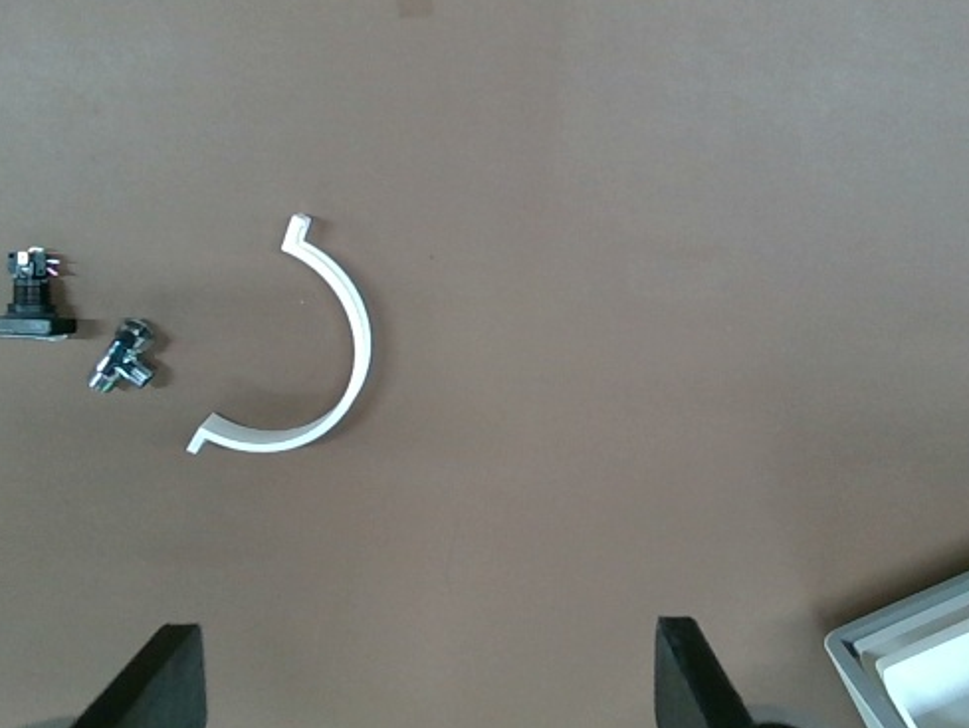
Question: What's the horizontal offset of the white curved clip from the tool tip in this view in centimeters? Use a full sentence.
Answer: The lateral move that lines the hand up with the white curved clip is 18.3 centimetres to the left.

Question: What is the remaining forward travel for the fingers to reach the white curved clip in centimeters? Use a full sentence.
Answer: The white curved clip lies ahead of the gripper tips, along the gripper axis, by 39.6 centimetres.

